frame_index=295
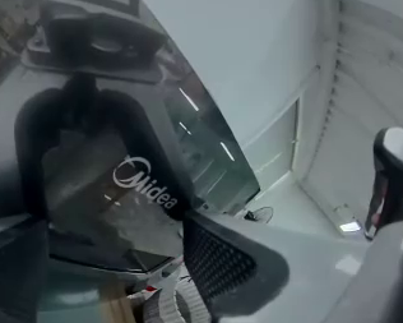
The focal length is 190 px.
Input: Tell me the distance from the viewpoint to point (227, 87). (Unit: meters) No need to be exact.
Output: 1.4 metres.
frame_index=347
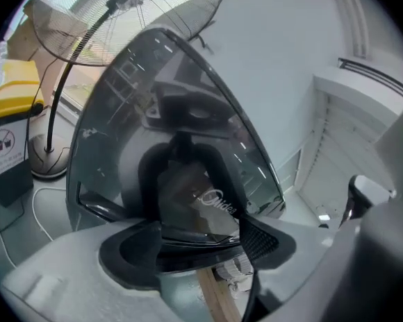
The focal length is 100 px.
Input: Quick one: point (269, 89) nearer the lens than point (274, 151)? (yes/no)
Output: Yes.
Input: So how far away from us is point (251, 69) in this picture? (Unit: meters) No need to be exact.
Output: 0.6 metres.
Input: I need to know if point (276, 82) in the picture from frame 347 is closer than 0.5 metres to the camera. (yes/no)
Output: No.
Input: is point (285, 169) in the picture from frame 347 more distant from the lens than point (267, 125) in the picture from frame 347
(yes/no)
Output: Yes.
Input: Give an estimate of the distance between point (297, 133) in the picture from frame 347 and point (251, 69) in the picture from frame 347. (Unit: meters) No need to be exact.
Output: 1.3 metres.
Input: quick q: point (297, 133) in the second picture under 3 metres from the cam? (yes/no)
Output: Yes.
